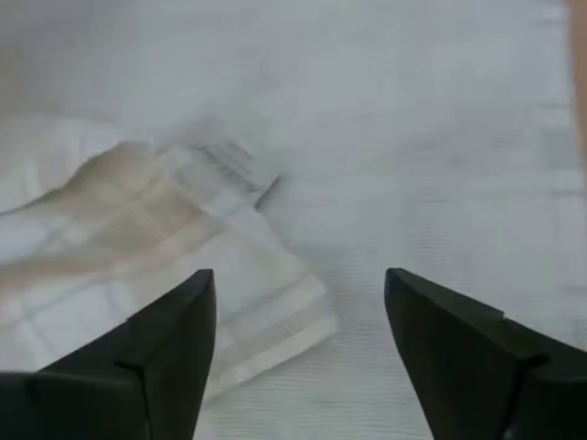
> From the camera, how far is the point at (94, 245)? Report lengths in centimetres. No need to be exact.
16
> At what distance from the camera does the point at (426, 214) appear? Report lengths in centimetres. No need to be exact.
17
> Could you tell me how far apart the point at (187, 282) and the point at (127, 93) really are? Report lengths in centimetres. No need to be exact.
14
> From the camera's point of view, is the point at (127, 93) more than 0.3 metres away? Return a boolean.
False
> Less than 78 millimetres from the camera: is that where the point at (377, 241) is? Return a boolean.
False
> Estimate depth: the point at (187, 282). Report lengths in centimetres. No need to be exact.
9
